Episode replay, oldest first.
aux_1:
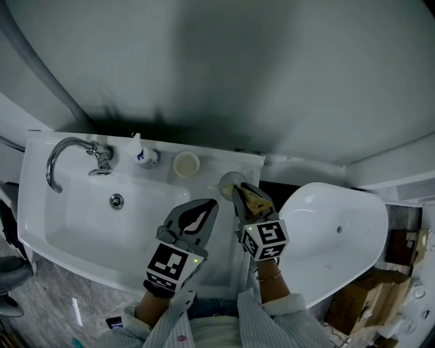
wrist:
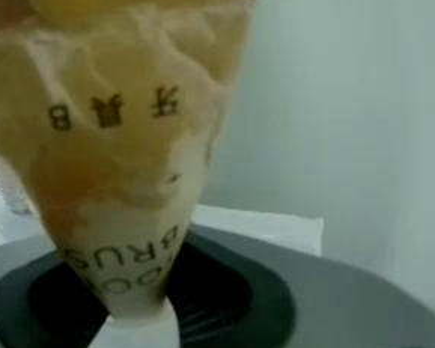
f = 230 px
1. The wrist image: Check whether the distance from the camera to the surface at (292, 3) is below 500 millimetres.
Yep.
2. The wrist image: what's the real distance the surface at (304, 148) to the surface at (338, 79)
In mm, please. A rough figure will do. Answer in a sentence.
In the real scene, the surface at (304, 148) and the surface at (338, 79) are separated by 105 millimetres, point to point.
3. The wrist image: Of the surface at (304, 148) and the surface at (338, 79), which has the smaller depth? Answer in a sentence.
Between the surface at (304, 148) and the surface at (338, 79), the one closer to the camera is the surface at (338, 79).
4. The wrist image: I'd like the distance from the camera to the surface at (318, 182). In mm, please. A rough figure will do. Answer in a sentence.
In camera coordinates, the surface at (318, 182) has a depth of 350 millimetres.
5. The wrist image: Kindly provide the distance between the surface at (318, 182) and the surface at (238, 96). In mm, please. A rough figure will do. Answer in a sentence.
The real-world distance between the surface at (318, 182) and the surface at (238, 96) is approximately 174 millimetres.
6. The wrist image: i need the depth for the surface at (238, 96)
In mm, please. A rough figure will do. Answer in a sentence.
The z-distance from the camera to the surface at (238, 96) is 323 millimetres.
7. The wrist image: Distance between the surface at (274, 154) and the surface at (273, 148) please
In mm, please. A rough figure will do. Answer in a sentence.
The actual distance between the surface at (274, 154) and the surface at (273, 148) is close to 10 millimetres.
